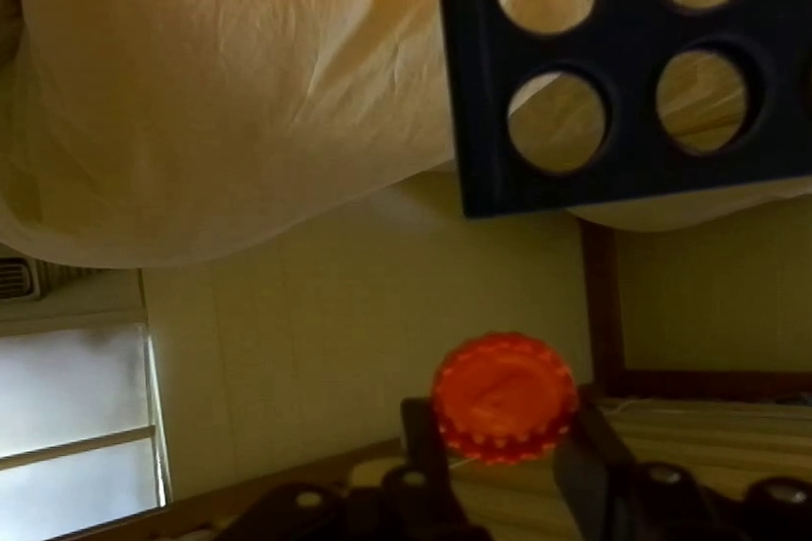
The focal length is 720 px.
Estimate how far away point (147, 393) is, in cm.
133.4
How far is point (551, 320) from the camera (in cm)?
206.9
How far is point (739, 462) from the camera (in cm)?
129.4
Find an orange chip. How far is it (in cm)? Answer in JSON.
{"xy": [505, 396], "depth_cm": 16.1}
